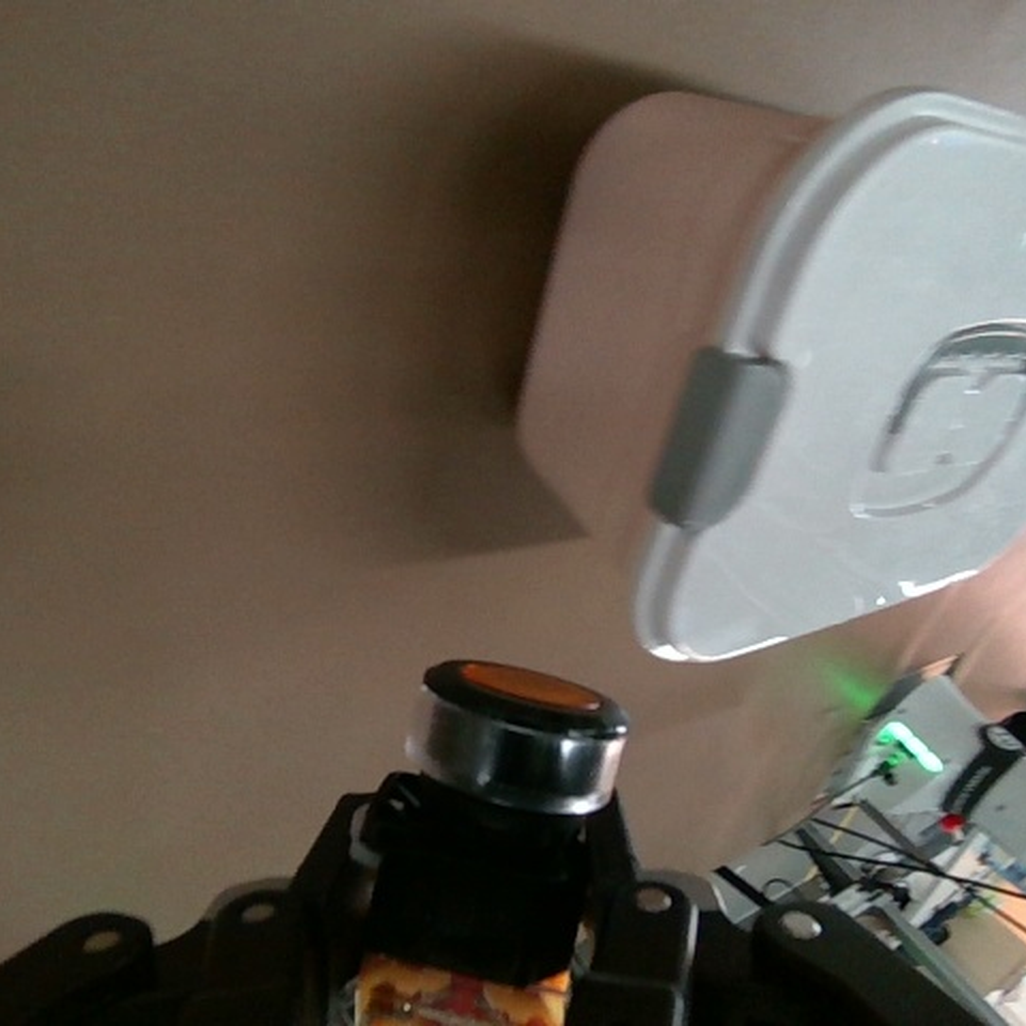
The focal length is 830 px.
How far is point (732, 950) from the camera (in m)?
0.112
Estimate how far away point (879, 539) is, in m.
0.399
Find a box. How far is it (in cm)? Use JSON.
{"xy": [868, 405], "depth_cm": 32.2}
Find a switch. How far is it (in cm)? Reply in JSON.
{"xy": [507, 794], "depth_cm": 13.0}
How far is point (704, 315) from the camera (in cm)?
28.2
